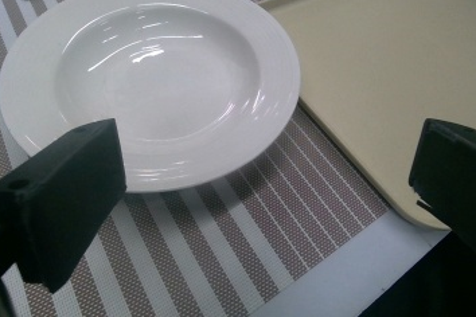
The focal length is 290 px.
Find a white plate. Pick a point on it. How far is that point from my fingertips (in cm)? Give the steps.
Where the fingertips would meet: at (261, 143), depth ~ 10.8 cm
White plate: at (174, 63), depth ~ 25.5 cm
Ahead = object depth - fingertip depth = 25.5 - 10.8 = 14.7 cm
Right of the fingertips ~ -7.0 cm
Down from the fingertips ~ -7.6 cm
Distance = sqrt(ahead**2 + right**2 + down**2) = sqrt(14.7**2 + (-7.0)**2 + (-7.6)**2) = 18.0 cm
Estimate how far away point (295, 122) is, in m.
0.242
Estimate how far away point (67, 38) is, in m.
0.229
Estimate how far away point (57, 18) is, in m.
0.232
